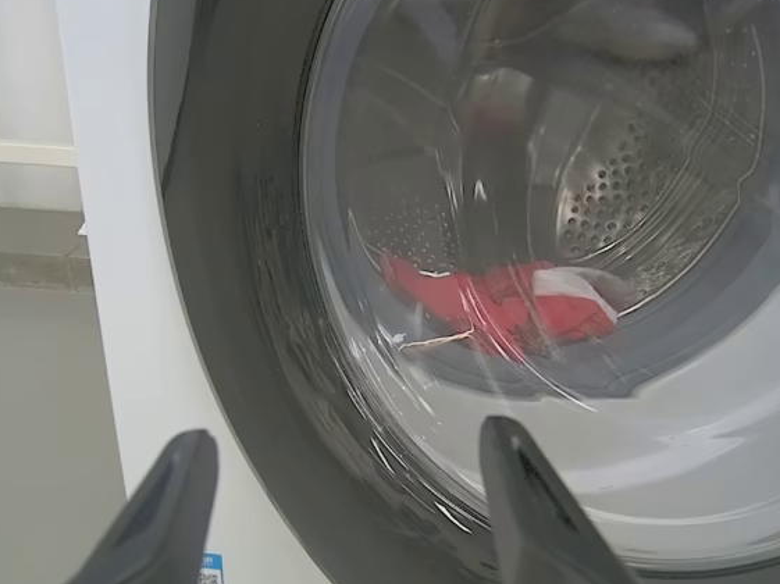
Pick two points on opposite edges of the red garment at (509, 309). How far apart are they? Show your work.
Real size ≈ 13.4 cm
Opposite edges: (423, 306), (614, 313)
Apparent size = sqrt((614 - 423)^2 + (313 - 306)^2) = 191 px
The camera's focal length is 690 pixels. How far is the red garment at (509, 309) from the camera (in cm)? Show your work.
Distance = focal length * real size / apparent size = 690 * 13.4 / 191 = 48.4 cm
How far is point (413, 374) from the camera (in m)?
0.452
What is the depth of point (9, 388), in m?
0.855
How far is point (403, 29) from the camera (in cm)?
37.5
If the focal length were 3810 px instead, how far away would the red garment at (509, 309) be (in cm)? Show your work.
Distance = focal length * real size / apparent size = 3810 * 13.4 / 191 = 267.3 cm
